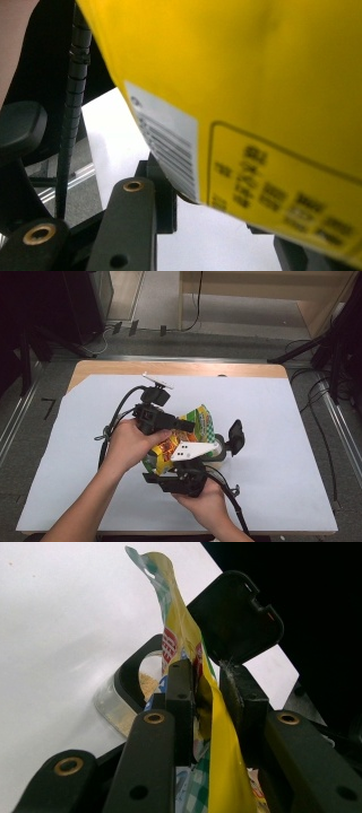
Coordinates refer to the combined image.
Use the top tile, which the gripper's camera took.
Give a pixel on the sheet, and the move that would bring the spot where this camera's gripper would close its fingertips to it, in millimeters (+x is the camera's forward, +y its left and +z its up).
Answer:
(116,135), offset (209, 93, 6)

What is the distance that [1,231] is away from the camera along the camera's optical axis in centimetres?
30.4

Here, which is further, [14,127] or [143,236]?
[14,127]

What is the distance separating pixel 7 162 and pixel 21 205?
3.48 inches

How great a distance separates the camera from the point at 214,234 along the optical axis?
196 millimetres

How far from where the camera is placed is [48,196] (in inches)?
46.62

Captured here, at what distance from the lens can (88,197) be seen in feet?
3.649

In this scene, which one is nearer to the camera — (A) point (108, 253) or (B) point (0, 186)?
(A) point (108, 253)

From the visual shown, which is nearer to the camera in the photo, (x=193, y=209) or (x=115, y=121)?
(x=193, y=209)

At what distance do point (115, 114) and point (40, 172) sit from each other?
45.06 inches

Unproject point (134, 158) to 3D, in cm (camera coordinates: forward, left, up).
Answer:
(28.3, 5.3, -2.7)

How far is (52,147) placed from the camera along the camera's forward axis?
1.149 metres

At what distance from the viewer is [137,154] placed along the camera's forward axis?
0.936 ft

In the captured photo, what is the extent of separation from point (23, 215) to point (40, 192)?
3.461 feet

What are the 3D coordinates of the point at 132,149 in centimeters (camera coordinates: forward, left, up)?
(29.4, 5.7, -1.7)

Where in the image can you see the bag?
[286,113]

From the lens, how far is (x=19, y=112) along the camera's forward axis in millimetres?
263

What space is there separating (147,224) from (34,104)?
0.262 meters

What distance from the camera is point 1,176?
259mm
